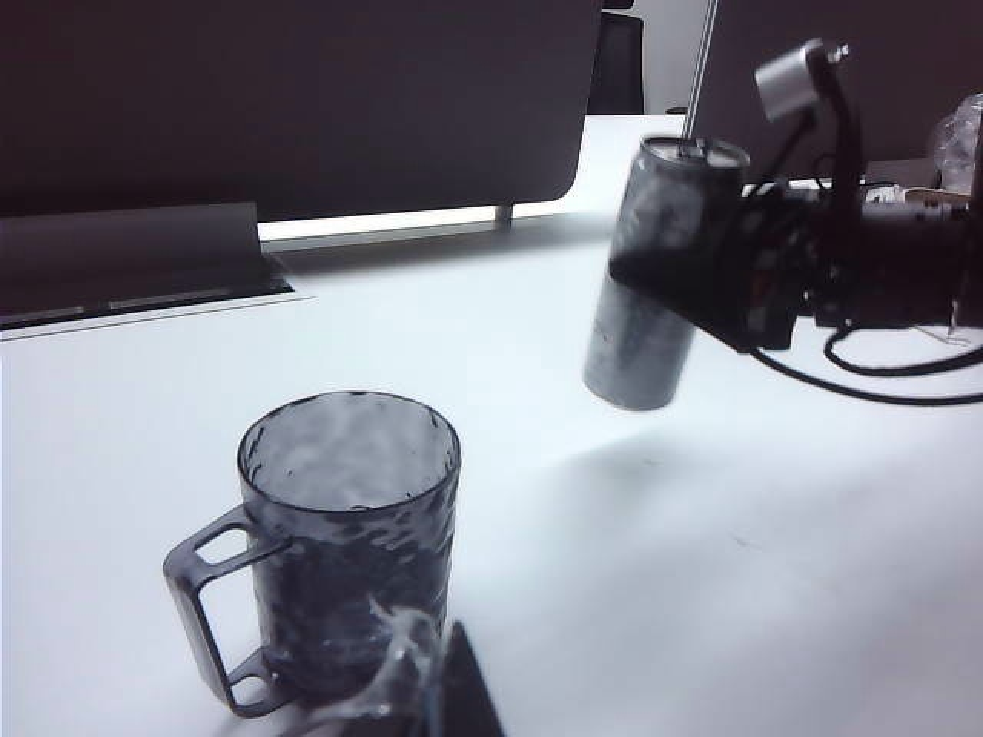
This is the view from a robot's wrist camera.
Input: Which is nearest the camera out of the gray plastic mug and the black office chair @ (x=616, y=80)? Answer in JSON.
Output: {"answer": "gray plastic mug"}
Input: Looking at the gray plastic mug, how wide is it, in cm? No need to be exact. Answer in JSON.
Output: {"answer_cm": 9}
